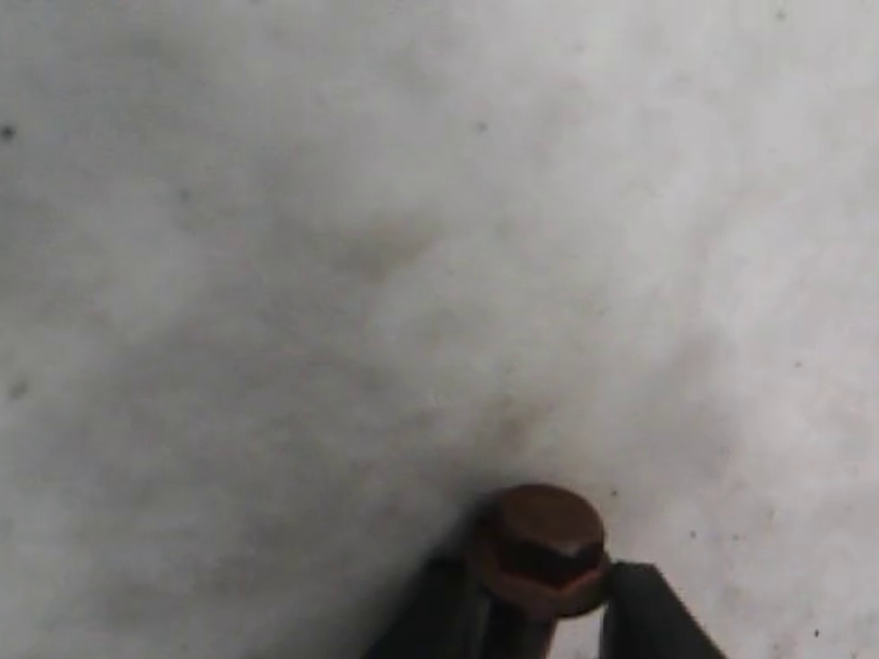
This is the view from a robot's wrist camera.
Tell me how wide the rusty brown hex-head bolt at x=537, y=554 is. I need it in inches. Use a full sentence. The true width of the rusty brown hex-head bolt at x=537, y=554 is 0.7 inches.
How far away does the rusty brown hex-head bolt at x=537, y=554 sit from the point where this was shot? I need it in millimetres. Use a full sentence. From the lens, the rusty brown hex-head bolt at x=537, y=554 is about 103 millimetres away.
